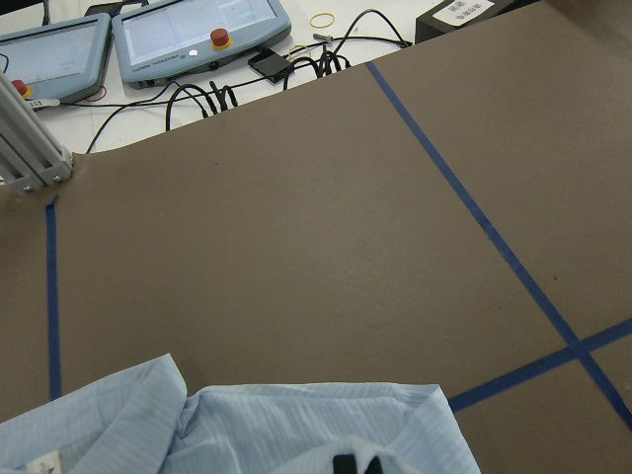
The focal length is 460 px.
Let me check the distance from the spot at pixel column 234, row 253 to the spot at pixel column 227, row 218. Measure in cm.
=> around 4.3 cm
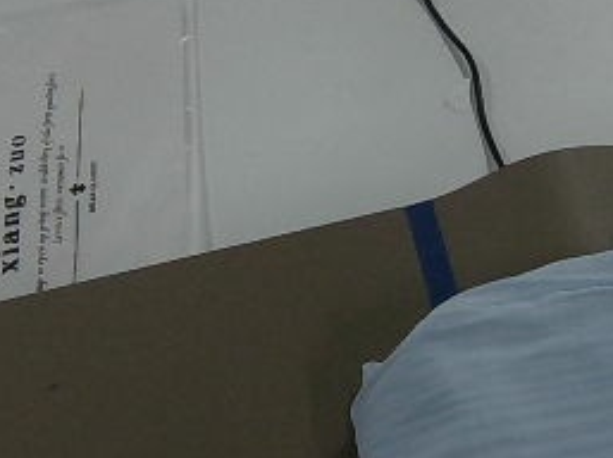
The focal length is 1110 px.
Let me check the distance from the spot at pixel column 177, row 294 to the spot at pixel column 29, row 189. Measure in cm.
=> around 19.8 cm
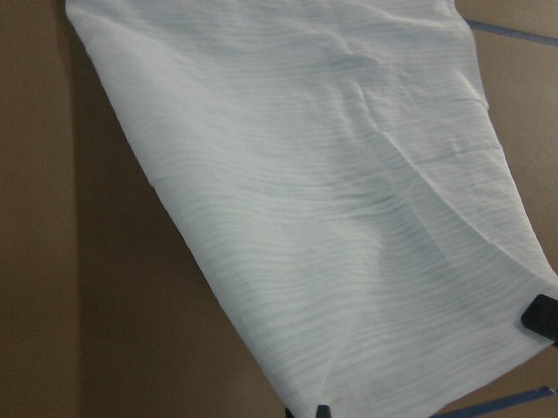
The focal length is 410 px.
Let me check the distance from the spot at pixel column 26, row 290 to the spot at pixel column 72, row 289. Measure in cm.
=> around 2.6 cm
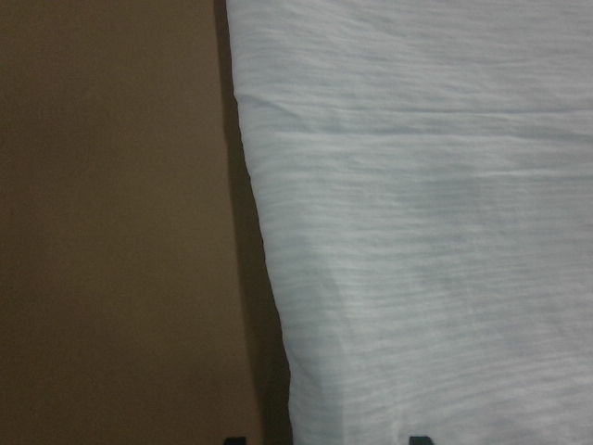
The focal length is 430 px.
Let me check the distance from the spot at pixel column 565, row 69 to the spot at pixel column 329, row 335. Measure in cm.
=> around 17.0 cm
